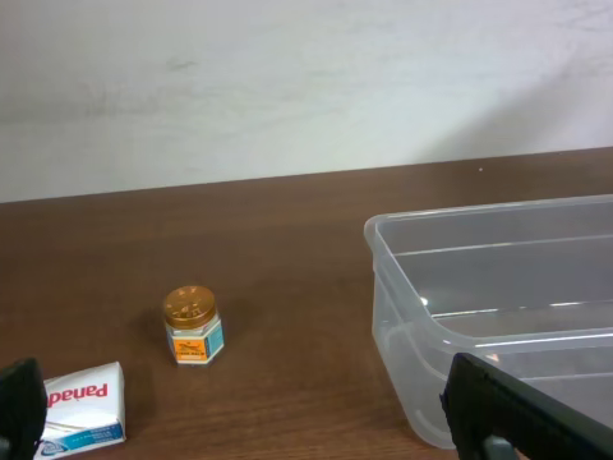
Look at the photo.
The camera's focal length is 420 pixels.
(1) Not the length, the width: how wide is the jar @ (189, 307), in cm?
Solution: That'd be about 3.9 cm.
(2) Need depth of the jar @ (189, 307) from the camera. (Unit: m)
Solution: The depth is 0.297 m.
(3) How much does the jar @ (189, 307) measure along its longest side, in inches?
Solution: I'd say 2.3 in.
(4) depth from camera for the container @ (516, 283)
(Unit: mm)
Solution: It's roughly 326 mm from the lens.
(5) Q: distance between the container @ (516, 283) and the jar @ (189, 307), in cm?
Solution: I'd say 25.7 cm.
